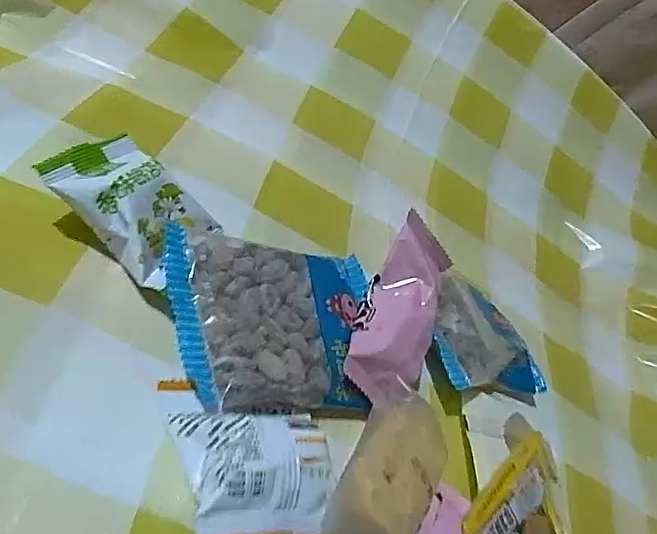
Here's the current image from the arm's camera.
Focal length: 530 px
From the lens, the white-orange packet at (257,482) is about 14.6 centimeters away.
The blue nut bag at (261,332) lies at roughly 19.4 centimeters from the camera.
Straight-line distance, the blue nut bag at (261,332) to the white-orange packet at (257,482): 6.3 centimeters.
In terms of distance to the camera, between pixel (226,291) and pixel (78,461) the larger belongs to pixel (226,291).
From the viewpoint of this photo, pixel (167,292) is 19.0 centimeters away.
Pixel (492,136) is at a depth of 44.6 centimeters.
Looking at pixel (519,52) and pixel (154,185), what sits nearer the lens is pixel (154,185).
